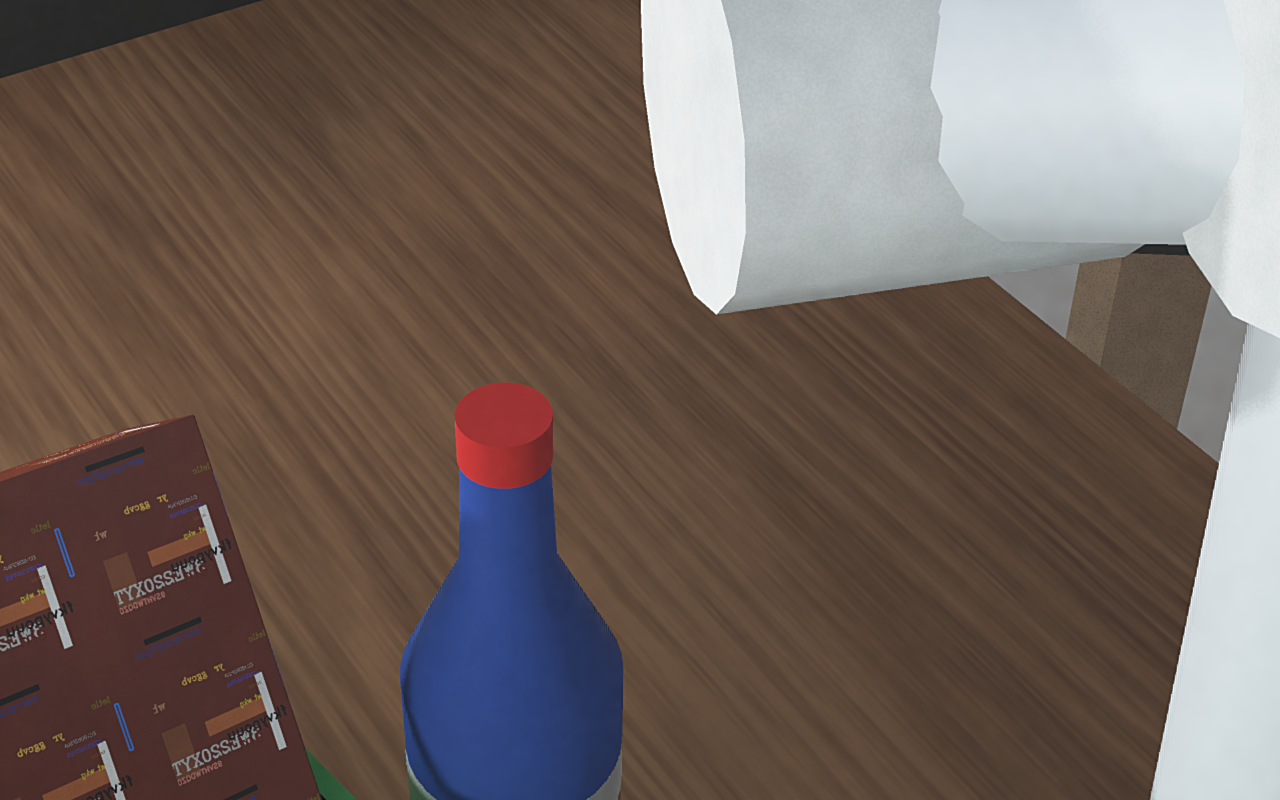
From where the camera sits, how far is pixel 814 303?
1.19m

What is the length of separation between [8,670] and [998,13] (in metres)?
0.34

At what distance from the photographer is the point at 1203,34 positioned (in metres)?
0.50

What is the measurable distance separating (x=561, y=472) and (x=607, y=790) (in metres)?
0.35

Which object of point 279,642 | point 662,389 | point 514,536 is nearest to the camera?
point 514,536

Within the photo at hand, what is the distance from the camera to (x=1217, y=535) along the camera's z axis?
1.905ft

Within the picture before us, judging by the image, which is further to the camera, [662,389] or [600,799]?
[662,389]

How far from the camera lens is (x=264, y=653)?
2.258 feet

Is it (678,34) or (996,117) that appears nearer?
(996,117)

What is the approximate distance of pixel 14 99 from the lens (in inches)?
52.30

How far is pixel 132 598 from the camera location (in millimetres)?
663

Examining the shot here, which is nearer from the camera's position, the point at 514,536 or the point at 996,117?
the point at 996,117

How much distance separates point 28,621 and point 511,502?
0.15 meters

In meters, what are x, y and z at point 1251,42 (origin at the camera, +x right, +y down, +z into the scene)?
(0.137, -0.080, 0.486)

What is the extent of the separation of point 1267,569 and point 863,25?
0.17m

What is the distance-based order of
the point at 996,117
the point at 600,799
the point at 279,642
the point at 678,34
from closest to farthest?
the point at 996,117 < the point at 678,34 < the point at 600,799 < the point at 279,642

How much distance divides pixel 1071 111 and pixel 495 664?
11.09 inches

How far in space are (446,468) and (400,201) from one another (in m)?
0.23

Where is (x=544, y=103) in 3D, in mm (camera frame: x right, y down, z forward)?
(-59, -182, 1335)

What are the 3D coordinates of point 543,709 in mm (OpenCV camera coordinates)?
(-31, 101, 710)

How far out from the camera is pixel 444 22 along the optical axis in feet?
4.61

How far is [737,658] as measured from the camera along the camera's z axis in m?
0.99

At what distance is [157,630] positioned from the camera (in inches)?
26.25
